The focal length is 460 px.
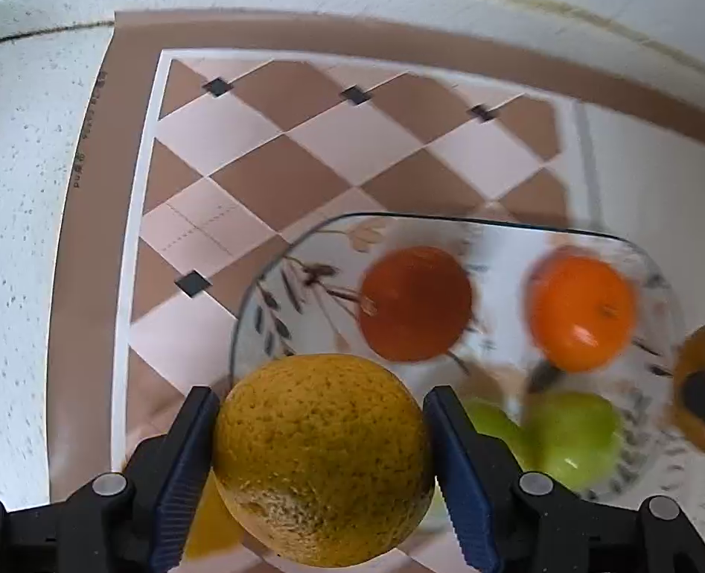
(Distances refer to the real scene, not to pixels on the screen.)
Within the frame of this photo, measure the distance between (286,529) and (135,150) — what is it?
228mm

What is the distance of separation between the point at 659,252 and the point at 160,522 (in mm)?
351

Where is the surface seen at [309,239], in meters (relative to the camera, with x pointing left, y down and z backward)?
(0.021, -0.023, -0.219)

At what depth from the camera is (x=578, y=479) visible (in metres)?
0.20

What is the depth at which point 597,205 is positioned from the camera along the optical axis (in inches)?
11.09

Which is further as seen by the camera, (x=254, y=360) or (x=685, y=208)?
(x=685, y=208)

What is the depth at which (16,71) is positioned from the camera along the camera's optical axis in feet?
0.76

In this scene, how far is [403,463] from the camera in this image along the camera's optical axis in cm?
9.5

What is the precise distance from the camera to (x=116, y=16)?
240mm

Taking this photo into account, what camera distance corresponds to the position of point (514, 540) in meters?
0.06

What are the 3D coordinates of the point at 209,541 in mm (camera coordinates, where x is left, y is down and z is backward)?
(61, 114, -174)

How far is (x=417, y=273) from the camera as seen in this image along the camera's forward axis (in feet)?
0.63

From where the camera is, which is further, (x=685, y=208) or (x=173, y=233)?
(x=685, y=208)

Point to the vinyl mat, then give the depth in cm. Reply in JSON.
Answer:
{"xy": [242, 187], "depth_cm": 24.5}

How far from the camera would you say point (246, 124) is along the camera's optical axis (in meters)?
0.25

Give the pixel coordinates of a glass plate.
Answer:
(272,284)

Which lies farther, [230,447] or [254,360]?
[254,360]

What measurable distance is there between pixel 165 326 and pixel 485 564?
0.21 m

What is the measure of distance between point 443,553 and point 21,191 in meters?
0.34

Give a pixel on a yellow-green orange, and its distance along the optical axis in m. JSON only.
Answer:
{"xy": [324, 459], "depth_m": 0.089}
